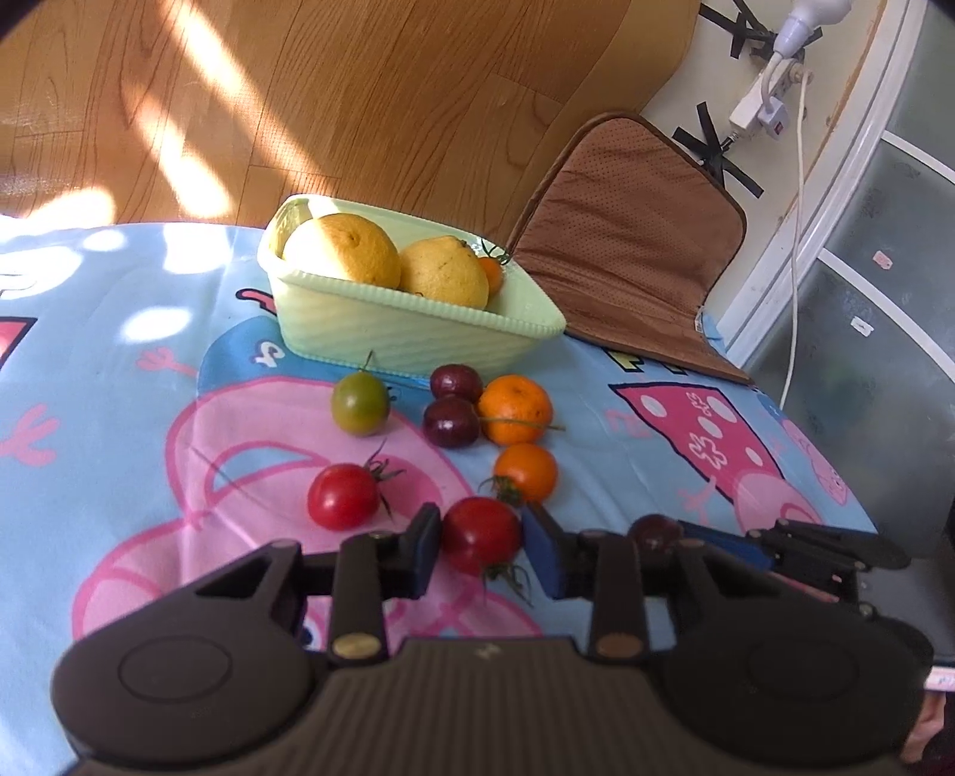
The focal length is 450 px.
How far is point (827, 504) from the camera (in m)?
0.376
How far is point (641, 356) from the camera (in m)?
0.444
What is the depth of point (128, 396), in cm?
14.8
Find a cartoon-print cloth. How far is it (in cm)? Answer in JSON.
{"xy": [164, 434], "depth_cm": 14.5}
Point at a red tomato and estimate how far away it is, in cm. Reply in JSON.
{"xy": [478, 529], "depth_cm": 14.0}
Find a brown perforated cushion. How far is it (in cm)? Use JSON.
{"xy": [628, 235], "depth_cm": 49.9}
